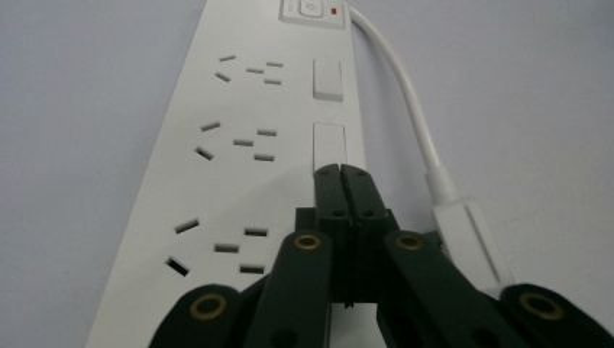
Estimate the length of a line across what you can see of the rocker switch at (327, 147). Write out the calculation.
Actual size ≈ 1.4 cm
Endpoints: (313, 147), (345, 147)
Size in pixels = 345 - 313 = 32 px
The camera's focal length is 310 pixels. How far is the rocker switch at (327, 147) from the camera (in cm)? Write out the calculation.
Distance from the camera = focal length · actual size / size in pixels = 310 · 1.4 / 32 = 13.6 cm
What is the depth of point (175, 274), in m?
0.096
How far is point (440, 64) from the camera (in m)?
0.214
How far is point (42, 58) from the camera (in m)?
0.170
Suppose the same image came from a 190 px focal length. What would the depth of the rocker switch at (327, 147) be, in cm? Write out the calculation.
Distance from the camera = focal length · actual size / size in pixels = 190 · 1.4 / 32 = 8.3 cm
